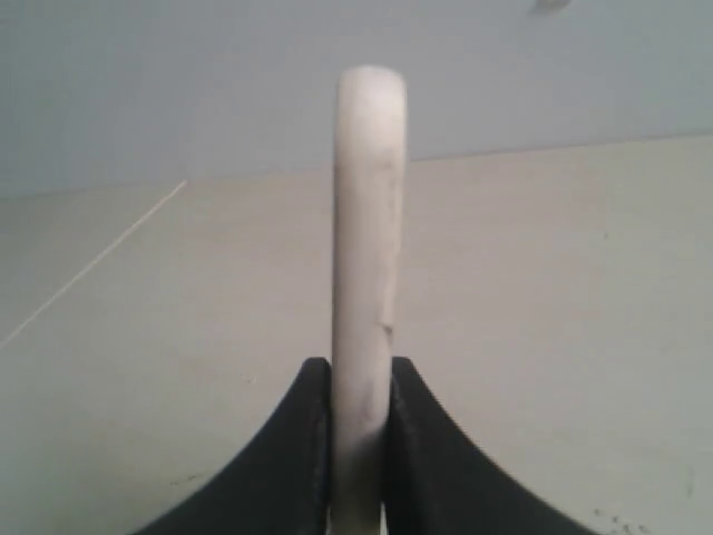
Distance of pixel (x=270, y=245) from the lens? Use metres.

Depth: 0.522 m.

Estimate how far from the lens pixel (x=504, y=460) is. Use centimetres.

Around 26.6 cm.

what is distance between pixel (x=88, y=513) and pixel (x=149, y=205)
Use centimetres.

Roughly 45.0 cm in a straight line.

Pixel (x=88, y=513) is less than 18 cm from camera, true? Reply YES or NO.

NO

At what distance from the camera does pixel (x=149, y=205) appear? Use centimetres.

Roughly 72.2 cm from the viewpoint.

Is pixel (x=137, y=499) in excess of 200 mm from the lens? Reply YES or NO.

YES

